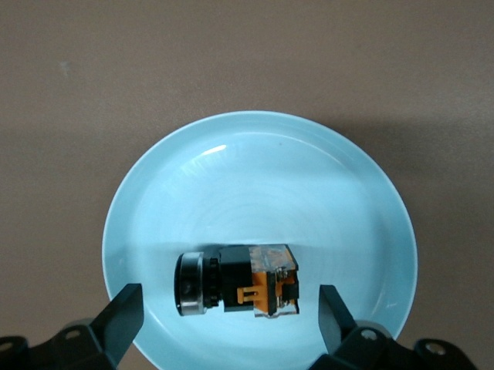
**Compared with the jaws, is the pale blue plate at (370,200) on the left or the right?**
right

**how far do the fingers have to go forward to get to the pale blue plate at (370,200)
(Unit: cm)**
1.1

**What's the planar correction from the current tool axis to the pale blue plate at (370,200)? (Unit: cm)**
right by 8.0, up by 5.4

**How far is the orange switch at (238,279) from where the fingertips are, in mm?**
15

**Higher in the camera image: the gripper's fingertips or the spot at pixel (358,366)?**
the gripper's fingertips

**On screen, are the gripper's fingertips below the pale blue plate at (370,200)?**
yes

